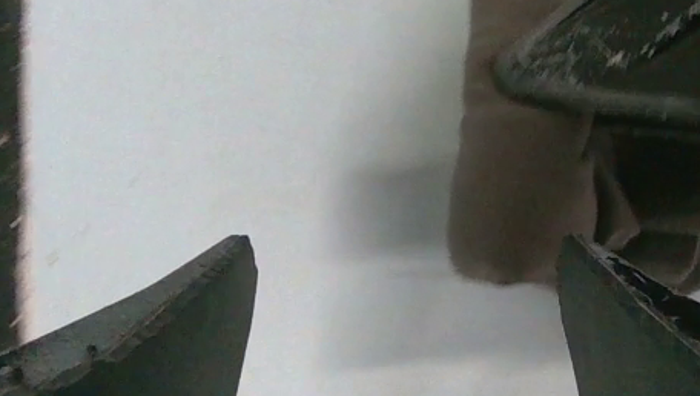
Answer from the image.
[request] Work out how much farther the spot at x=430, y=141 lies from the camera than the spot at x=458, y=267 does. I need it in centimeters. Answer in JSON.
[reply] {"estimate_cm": 2.9}
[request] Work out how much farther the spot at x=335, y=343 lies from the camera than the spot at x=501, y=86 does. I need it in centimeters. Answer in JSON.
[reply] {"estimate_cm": 2.7}
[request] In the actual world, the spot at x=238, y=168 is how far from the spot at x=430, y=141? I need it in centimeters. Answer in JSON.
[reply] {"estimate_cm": 5.6}
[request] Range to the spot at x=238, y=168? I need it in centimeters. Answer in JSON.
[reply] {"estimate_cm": 18.3}
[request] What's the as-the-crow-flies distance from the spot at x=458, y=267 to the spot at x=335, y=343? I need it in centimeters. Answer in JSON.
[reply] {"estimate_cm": 4.8}
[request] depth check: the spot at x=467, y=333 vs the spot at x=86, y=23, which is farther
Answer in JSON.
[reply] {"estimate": "spot at x=467, y=333"}
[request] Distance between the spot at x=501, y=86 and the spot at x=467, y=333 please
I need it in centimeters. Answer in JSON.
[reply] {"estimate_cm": 8.1}
